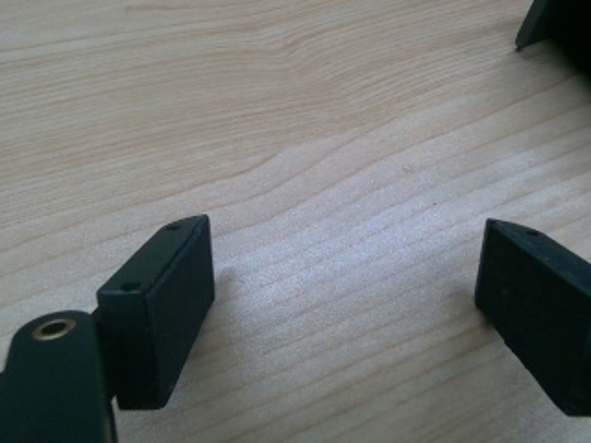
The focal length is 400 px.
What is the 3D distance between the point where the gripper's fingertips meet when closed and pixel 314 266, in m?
0.009

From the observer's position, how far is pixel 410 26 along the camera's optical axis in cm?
16.2

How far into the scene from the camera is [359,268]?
11.3 centimetres

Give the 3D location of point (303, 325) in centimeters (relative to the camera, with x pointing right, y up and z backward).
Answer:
(0.2, -2.7, -10.5)

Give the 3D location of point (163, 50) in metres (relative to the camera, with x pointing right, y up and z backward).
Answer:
(-0.051, 0.066, -0.155)

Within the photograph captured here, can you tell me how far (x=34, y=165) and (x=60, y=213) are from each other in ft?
0.072

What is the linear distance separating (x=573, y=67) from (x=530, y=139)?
4.4 centimetres

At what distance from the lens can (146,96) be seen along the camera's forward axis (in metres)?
0.144

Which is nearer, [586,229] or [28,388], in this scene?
[28,388]

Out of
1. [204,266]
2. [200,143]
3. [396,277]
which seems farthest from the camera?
[200,143]

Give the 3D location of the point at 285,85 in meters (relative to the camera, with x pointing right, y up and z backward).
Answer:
(-0.004, 0.049, -0.146)

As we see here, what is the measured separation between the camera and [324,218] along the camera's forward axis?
120 millimetres

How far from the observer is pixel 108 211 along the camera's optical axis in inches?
4.80

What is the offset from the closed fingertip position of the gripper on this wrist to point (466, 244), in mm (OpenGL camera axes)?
(37, 1, -2)

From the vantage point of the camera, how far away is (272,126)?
0.137 metres

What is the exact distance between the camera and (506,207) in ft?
0.398

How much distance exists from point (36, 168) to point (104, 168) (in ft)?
0.072

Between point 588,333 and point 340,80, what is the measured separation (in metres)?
0.115

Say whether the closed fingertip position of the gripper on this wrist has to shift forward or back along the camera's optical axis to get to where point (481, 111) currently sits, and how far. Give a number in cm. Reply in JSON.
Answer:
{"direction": "forward", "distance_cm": 2.7}

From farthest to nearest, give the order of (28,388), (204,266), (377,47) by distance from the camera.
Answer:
1. (377,47)
2. (204,266)
3. (28,388)

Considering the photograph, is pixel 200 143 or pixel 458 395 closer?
pixel 458 395

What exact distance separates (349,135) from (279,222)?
0.040m

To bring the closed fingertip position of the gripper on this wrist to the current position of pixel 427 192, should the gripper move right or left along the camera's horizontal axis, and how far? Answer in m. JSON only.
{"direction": "right", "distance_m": 0.028}

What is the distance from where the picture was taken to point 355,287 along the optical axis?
0.110 m

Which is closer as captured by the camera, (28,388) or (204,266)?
(28,388)

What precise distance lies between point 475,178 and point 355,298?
0.057m

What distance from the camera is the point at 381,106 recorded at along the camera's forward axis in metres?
0.141
